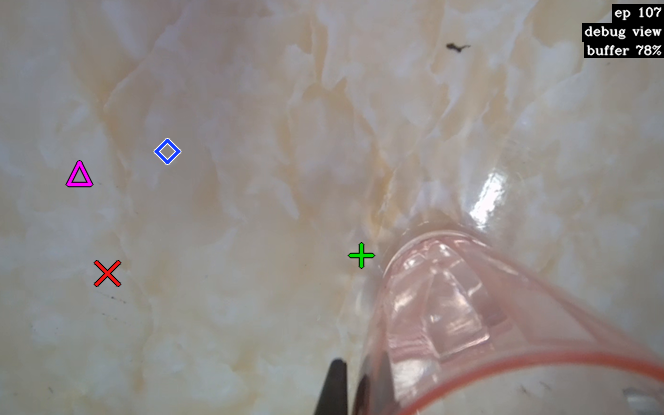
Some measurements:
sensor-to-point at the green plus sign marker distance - 15.0 centimeters
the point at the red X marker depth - 16.6 centimeters
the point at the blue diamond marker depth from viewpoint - 15.0 centimeters
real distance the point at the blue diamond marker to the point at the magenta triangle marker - 4.4 centimeters
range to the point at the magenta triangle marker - 15.7 centimeters
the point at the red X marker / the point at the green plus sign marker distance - 12.5 centimeters
